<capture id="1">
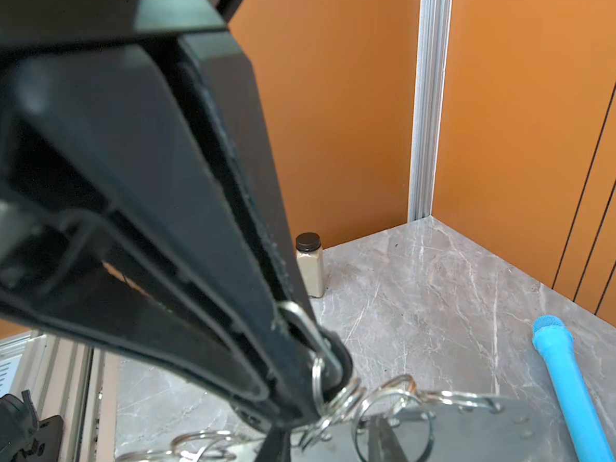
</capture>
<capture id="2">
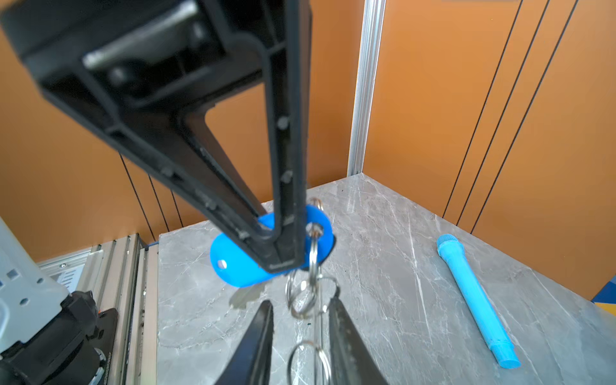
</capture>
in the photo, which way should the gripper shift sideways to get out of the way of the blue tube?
left
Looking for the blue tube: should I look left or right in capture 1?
right
